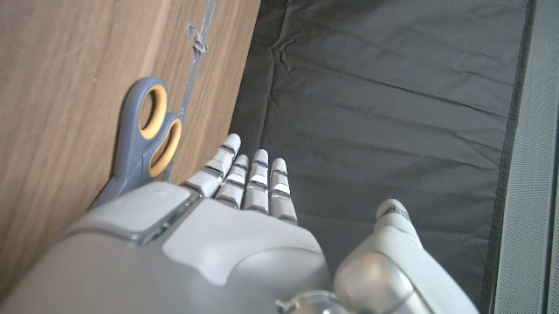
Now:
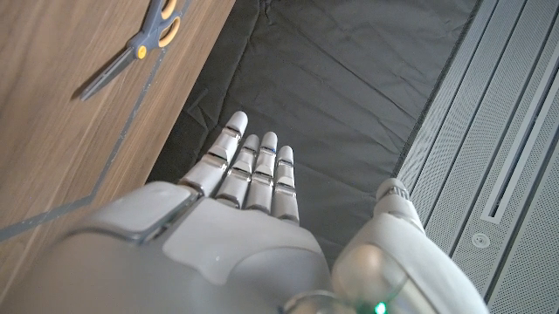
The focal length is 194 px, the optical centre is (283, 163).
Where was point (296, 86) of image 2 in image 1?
[337, 129]
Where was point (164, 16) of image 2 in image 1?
[150, 133]
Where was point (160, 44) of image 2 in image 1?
[155, 171]
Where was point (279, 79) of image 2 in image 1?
[315, 128]
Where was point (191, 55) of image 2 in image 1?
[209, 143]
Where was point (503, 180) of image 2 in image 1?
out of view
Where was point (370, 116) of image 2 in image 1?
[442, 133]
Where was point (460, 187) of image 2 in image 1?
out of view
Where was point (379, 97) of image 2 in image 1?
[446, 105]
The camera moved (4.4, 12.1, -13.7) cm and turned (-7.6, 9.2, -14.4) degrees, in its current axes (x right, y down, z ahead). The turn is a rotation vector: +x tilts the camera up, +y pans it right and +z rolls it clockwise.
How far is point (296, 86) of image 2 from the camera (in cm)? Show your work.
Same point in image 1: (337, 129)
Lens distortion: small, but non-square pixels can throw off triangulation
Depth by eye ≈ 68.7 cm
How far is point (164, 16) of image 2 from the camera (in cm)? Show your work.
Same point in image 1: (150, 133)
Lens distortion: small, but non-square pixels can throw off triangulation
Depth by eye ≈ 27.6 cm
